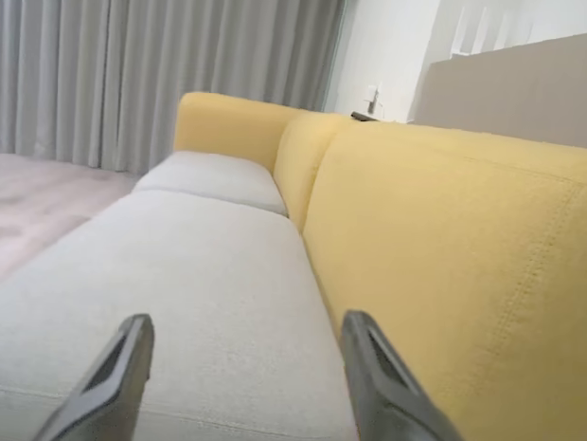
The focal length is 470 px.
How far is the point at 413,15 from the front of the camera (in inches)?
73.63

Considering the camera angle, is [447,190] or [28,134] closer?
[447,190]

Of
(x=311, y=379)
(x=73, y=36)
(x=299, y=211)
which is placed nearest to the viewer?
(x=311, y=379)

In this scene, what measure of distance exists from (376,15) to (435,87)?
1044 mm

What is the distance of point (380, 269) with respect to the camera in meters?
0.748

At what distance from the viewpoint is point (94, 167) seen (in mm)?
3397

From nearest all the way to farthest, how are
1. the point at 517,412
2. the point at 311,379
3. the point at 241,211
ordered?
1. the point at 517,412
2. the point at 311,379
3. the point at 241,211

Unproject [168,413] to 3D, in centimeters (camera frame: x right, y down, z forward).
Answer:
(-13.3, 20.6, 47.0)

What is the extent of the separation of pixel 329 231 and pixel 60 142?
2.917 meters

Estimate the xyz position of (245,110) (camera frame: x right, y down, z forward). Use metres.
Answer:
(-0.270, -0.597, 2.671)

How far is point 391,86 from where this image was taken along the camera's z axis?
196.8 cm

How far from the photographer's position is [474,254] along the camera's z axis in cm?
51.2

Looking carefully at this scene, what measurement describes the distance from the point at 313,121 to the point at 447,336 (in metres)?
1.408

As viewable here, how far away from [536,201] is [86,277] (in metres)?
0.592

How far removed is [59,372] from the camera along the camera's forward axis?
474mm

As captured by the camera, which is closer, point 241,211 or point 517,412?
point 517,412

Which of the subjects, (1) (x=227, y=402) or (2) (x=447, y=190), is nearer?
(1) (x=227, y=402)

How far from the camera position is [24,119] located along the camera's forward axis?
331.4 cm

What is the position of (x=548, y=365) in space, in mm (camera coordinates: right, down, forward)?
(241, 138, 452)

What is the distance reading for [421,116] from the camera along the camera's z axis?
64.92 inches

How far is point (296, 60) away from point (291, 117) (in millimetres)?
976

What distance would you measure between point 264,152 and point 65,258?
1.974 meters

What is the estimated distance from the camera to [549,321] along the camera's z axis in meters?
0.446
